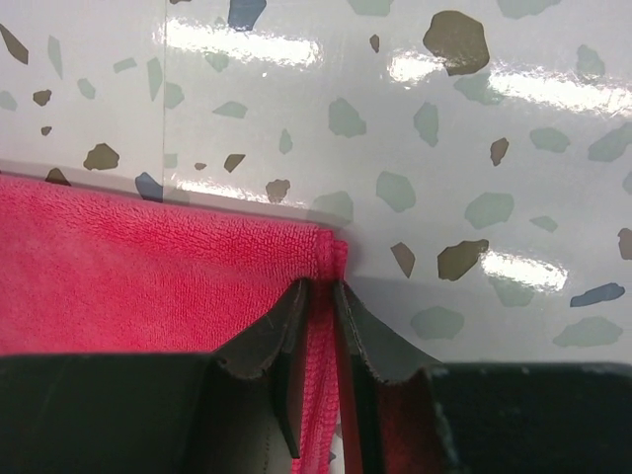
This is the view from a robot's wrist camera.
**What distance separates the surface at (356, 95) from the camera? Use mm. Answer in a sentence.**
Its depth is about 131 millimeters.

**If you measured straight from the surface at (319, 395) to the surface at (418, 29) with a ruler, what would you get? Use mm. Tell me briefly.**
Around 143 millimeters.

**i need the depth for the surface at (267, 101)
Use mm. Answer in a sentence.**
That's 139 millimeters.

**The surface at (80, 330) is how far from the camera? Use mm. Tell me briefly.**
Estimated at 192 millimeters.

**Estimate the true distance between the surface at (513, 298) and the surface at (80, 330). Use mm. Tell me briefly.**
Roughly 198 millimeters in a straight line.

**please estimate depth for the surface at (513, 298)
Use mm. Tell me briefly.**
Depth: 138 millimeters.

**How distant is the surface at (267, 101) from the surface at (254, 203)? Use mm. Tell me briefly.**
Around 39 millimeters, point to point.

